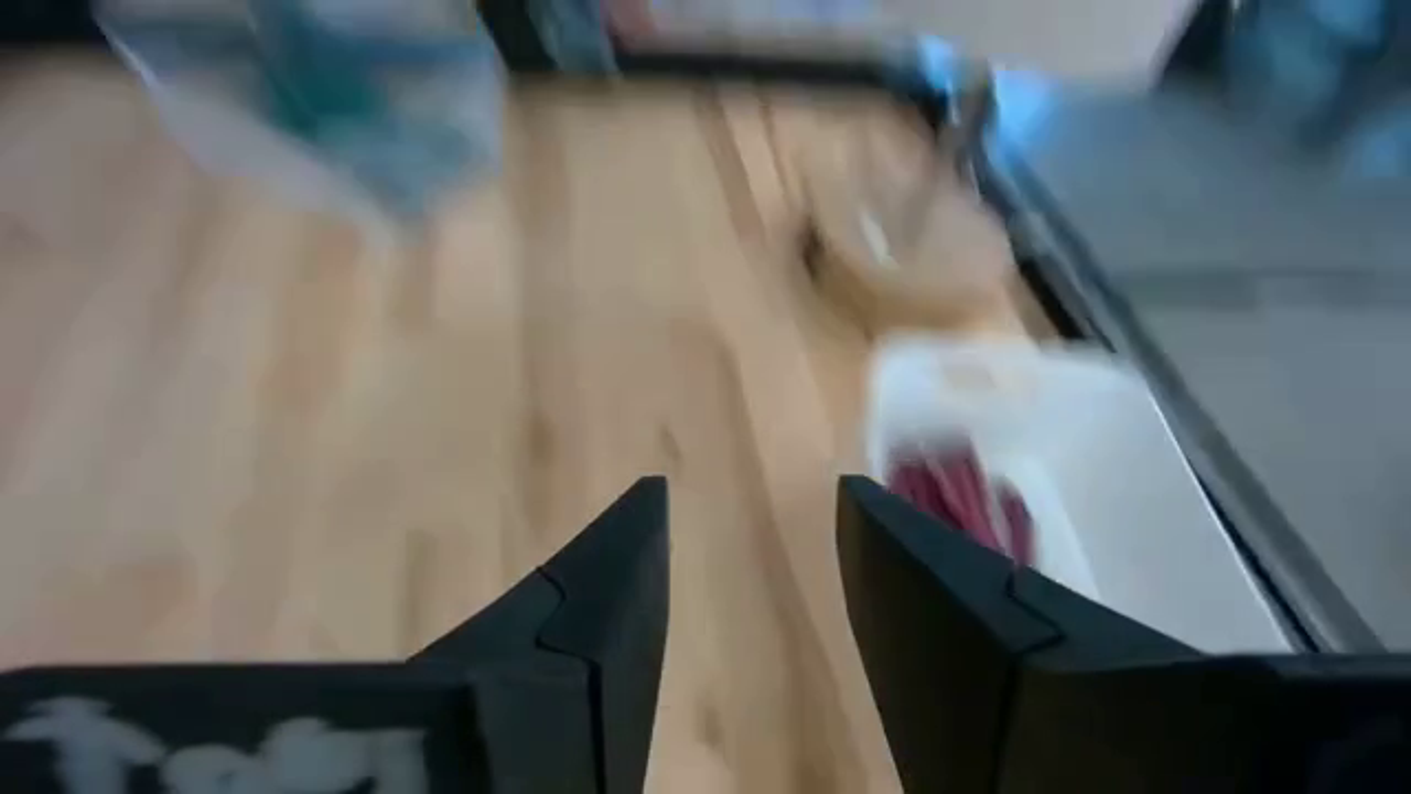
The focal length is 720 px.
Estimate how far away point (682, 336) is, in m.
0.437
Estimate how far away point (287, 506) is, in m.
0.332
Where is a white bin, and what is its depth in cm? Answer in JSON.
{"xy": [1054, 411], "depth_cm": 37.6}
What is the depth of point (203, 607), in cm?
29.9
